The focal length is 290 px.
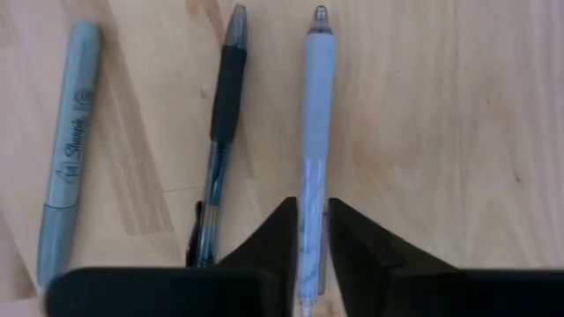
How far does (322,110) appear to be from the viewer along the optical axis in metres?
0.113

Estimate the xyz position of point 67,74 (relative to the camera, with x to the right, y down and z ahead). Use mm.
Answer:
(-95, -38, 124)

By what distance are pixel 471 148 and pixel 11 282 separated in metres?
0.257

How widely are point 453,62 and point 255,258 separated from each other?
112 mm

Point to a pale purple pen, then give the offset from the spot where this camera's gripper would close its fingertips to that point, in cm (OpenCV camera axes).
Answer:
(318, 132), offset (0.4, -3.0, 0.6)

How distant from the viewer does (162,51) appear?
0.416ft

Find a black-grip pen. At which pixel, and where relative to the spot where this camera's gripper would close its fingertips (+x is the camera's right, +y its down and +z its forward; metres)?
[224, 114], offset (-0.036, -0.038, 0.012)

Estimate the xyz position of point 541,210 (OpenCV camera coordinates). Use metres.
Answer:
(0.116, 0.023, 0.127)

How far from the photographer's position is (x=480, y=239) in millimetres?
133

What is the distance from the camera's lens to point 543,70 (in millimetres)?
114

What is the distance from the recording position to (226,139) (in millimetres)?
123

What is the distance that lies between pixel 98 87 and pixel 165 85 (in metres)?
0.033

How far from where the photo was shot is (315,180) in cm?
11.7

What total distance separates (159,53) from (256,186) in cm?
7.4

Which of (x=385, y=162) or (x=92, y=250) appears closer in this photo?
(x=385, y=162)

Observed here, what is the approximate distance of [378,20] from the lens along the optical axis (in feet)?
0.378

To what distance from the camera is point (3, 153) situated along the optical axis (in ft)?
0.481

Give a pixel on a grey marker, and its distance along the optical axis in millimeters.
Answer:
(71,151), 130 millimeters

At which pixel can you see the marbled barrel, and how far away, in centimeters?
[310, 231], 11.7 centimeters
